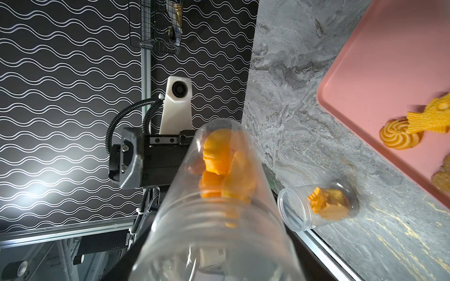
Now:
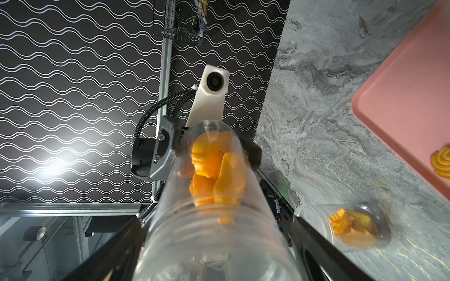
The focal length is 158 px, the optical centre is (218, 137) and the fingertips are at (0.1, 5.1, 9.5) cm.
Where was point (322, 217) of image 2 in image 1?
[301, 197]
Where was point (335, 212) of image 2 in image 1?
[312, 191]
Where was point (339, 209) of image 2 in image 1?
[315, 188]
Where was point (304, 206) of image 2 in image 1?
[285, 190]
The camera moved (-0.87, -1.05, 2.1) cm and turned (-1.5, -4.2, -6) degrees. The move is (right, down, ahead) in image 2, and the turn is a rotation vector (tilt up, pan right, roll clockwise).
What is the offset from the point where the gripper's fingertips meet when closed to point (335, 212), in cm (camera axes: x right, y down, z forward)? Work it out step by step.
Match in image 1: (312, 191)
Lens distortion: small
With the camera's turn undone = (312, 191) rotated by (1.5, 4.2, 6) degrees = (321, 199)
Parallax in x = 321 - 335 = -14 px
Pixels from centre = 321 - 218 = 103 px
Depth = (focal length · move right - pixels from centre · move ahead) / parallax = (158 · (-0.87) - 103 · 2.1) / (-14) = (-137.46 - 216.3) / (-14) = -353.76 / (-14) = 25.3 cm
Right of the camera ≈ 19.0 cm
Down from the camera ≈ 11.3 cm
Offset = (right, down, depth) - fingertips = (19.0, 11.3, 25.3) - (0.1, 5.1, 9.5) = (18.9, 6.2, 15.8) cm
Between the fingers? no
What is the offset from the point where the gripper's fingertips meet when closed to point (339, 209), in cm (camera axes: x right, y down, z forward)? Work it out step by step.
Match in image 1: (315, 188)
Lens distortion: small
With the camera's turn undone = (315, 188) rotated by (1.5, 4.2, 6) degrees = (325, 197)
Parallax in x = 325 - 339 = -14 px
Pixels from centre = 325 - 218 = 107 px
Depth = (focal length · move right - pixels from centre · move ahead) / parallax = (158 · (-0.87) - 107 · 2.1) / (-14) = (-137.46 - 224.7) / (-14) = -362.16 / (-14) = 25.9 cm
Right of the camera ≈ 20.0 cm
Down from the camera ≈ 11.1 cm
Offset = (right, down, depth) - fingertips = (20.0, 11.1, 25.9) - (0.1, 5.1, 9.5) = (19.9, 6.0, 16.4) cm
Between the fingers? no
